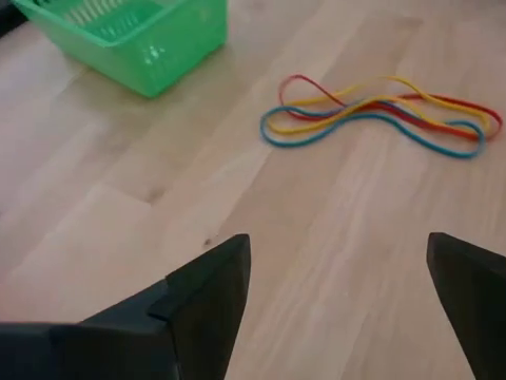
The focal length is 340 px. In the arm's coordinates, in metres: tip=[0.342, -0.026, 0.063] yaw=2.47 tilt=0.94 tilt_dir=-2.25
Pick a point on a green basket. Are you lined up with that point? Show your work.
Green basket: at (141, 40)
Going straight down, the gripper lands at: (326, 313)
Offset right in the picture: about -0.115 m
Offset up in the picture: about 0.158 m
Picture right, in the arm's axes = (cos(yaw), sin(yaw)) = (cos(2.47), sin(2.47)) = (-0.783, 0.622)
Picture up, in the arm's axes = (-sin(yaw), cos(yaw)) = (-0.622, -0.783)
Move = offset right * picture right + offset up * picture up = -0.115 * (-0.783, 0.622) + 0.158 * (-0.622, -0.783) = (-0.008, -0.195) m
New position = tip + move = (0.342, -0.026) + (-0.008, -0.195) = (0.334, -0.221) m
Length of the move = sqrt((-0.008)^2 + (-0.195)^2) = 0.195 m
Lined up (within 0.02 m)? 0.195 >= 0.02, so no
